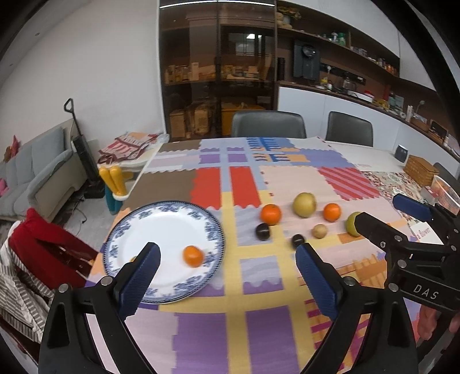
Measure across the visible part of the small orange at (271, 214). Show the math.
True size ~ 4.0 cm
Opposite edges: (261, 208), (280, 219)
Size in the image = sqrt((280 - 261)**2 + (219 - 208)**2) = 22 px
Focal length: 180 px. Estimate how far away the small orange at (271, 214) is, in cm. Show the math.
Depth = focal length * true size / size in the image = 180 * 4.0 / 22 = 32.7 cm
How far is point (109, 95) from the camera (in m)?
1.208
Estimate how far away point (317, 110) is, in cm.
111.1
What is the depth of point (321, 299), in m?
0.070
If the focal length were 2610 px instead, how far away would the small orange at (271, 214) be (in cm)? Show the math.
Depth = focal length * true size / size in the image = 2610 * 4.0 / 22 = 474.5 cm
